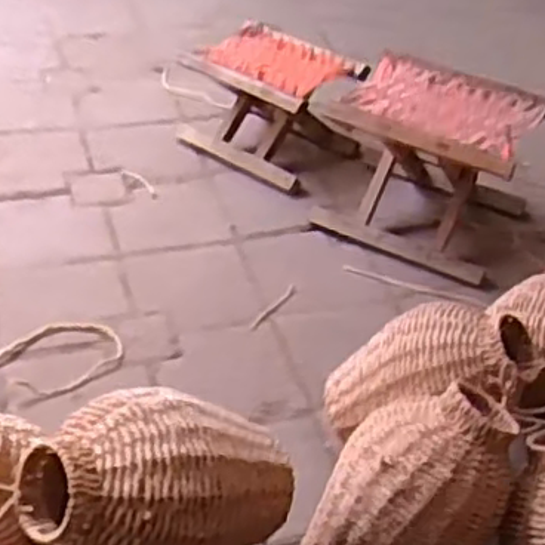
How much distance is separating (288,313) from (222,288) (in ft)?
0.406

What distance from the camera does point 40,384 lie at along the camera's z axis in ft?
4.124

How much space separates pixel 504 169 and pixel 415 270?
25.4 cm

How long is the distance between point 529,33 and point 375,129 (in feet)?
3.779

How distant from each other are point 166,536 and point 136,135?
122.0 cm

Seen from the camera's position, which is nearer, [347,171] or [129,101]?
[347,171]

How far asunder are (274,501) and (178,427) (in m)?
0.162

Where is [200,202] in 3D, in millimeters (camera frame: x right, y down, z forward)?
(-132, -129, 1680)

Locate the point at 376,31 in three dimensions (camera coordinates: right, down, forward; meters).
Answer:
(0.273, -0.625, 2.392)

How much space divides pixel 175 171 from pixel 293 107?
28.5cm

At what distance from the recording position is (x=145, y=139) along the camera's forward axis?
5.995 feet

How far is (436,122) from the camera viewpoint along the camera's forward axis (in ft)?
4.812

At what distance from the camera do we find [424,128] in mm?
1435

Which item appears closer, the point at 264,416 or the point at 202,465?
the point at 202,465

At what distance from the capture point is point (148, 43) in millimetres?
2181

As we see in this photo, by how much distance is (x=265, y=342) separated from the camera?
1372mm

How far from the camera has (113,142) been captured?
1805 mm

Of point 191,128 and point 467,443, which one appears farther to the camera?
point 191,128

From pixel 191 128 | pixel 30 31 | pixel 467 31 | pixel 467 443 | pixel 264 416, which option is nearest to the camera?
pixel 467 443

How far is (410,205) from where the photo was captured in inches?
65.36

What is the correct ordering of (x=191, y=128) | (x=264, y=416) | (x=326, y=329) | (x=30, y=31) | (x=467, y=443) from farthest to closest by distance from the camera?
(x=30, y=31) → (x=191, y=128) → (x=326, y=329) → (x=264, y=416) → (x=467, y=443)

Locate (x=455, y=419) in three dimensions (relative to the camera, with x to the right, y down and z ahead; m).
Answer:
(0.185, 0.148, 0.892)

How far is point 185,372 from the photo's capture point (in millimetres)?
1261
